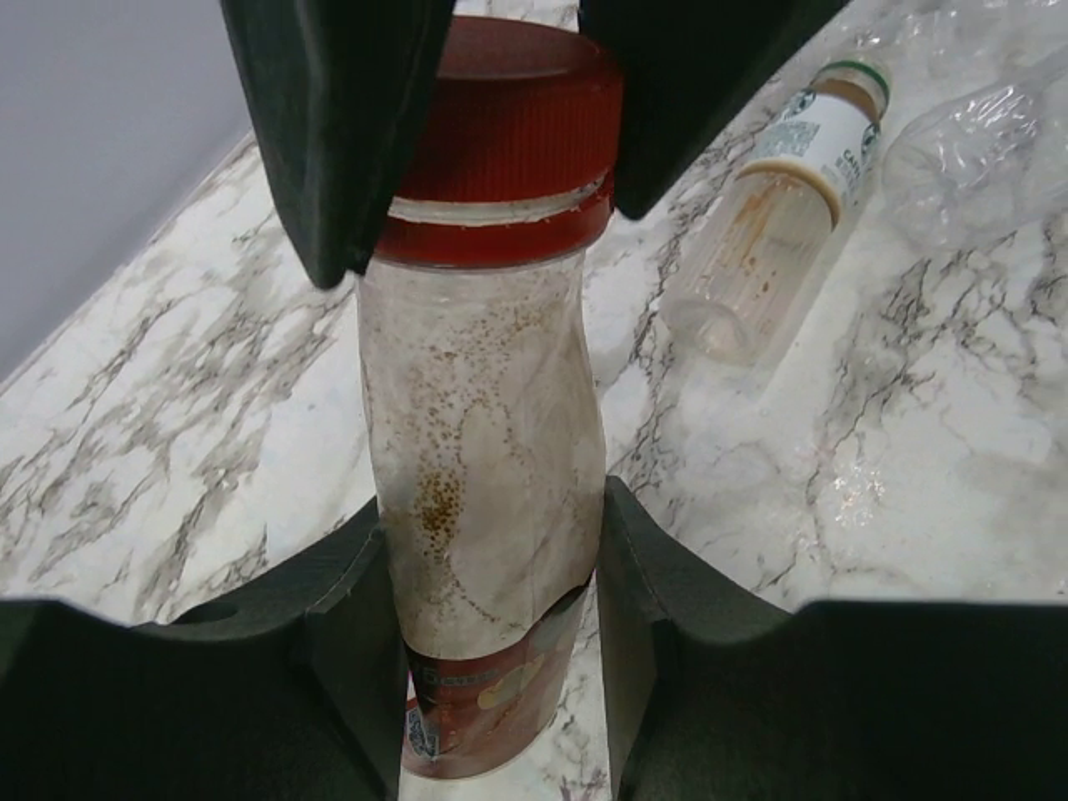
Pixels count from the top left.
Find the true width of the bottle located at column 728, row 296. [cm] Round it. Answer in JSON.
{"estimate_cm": 5}
